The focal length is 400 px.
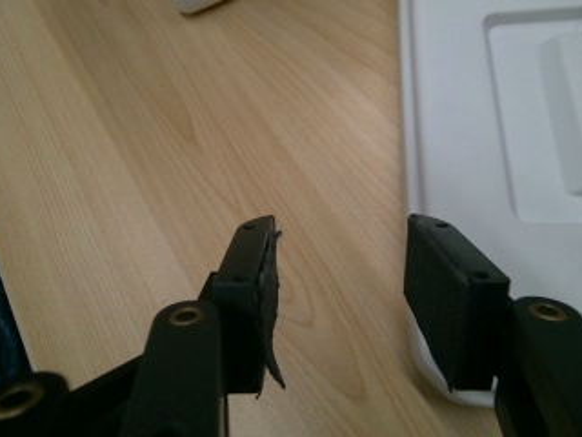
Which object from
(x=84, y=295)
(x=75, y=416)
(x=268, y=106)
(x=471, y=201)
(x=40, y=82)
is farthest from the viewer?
(x=40, y=82)

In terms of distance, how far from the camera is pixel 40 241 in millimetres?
211

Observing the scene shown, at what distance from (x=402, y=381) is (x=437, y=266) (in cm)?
9.4

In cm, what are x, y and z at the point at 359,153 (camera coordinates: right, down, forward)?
(3.5, -3.3, 19.8)

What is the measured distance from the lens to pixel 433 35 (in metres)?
0.19

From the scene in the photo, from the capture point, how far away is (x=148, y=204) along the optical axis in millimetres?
208

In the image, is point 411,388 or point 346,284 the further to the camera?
point 346,284

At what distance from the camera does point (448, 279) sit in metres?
0.07

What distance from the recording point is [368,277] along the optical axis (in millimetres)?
174

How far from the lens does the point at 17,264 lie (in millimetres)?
208

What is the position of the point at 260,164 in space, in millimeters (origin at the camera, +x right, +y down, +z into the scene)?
(-15, -28, 206)

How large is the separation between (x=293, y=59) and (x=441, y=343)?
0.19 meters

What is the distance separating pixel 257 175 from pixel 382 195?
64 millimetres

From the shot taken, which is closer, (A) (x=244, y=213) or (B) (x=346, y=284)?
(B) (x=346, y=284)

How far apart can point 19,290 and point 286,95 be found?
17.0 centimetres

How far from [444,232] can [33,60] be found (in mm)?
292

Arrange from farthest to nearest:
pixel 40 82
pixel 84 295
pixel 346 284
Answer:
1. pixel 40 82
2. pixel 84 295
3. pixel 346 284

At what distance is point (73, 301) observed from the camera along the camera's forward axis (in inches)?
7.65

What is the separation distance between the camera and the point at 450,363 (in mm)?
75

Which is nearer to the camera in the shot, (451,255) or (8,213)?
(451,255)

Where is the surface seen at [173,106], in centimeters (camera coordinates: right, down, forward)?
(-6.7, -6.5, 23.1)

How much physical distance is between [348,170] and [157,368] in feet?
0.50

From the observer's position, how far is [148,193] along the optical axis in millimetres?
211
